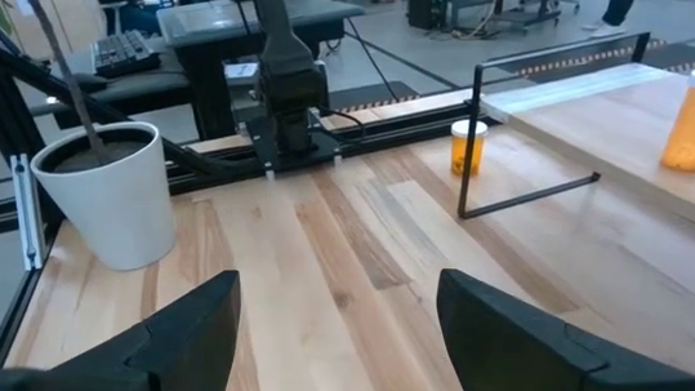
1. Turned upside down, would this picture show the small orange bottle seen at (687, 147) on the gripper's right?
No
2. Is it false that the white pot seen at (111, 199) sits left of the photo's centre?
No
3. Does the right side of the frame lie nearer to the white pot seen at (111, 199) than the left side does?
No
